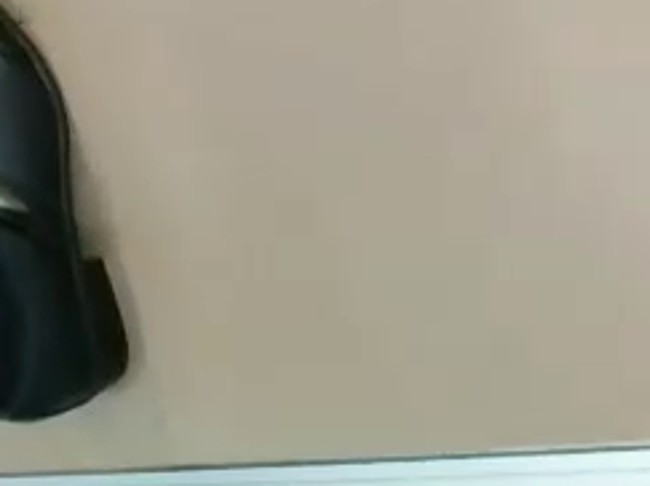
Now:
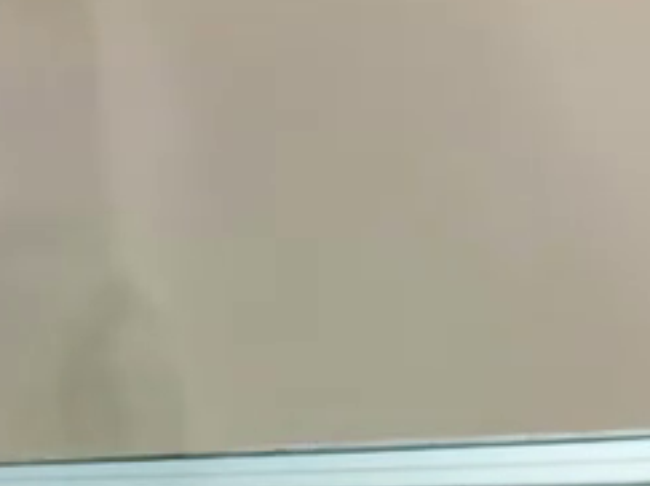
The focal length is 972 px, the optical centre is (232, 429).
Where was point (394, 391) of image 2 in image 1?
[401, 403]
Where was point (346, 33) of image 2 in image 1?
[348, 45]
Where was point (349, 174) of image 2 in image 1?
[353, 187]
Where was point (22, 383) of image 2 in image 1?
hidden
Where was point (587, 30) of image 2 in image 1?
[588, 39]
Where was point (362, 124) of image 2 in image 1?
[365, 136]
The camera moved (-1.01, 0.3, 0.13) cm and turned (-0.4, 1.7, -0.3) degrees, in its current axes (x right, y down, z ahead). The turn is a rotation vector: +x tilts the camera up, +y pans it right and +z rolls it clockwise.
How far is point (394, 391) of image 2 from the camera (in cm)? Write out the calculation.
In image 1: (401, 403)
Lens distortion: small
Corrected for the turn = (401, 403) rotated by (0.4, -1.7, 0.3) degrees = (372, 397)
Disparity in x = 372 - 394 = -22 px
Pixels from centre = 372 - 232 = 140 px
Depth = (focal length × move right - pixels from centre × move ahead) / disparity = (972 × (-1.01) - 140 × 0.13) / (-22) = (-981.72 - 18.2) / (-22) = -999.92 / (-22) = 45.5 cm
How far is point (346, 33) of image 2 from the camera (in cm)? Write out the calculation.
In image 1: (348, 45)
Lens distortion: too large to triangulate
Depth by eye ≈ 41.1 cm
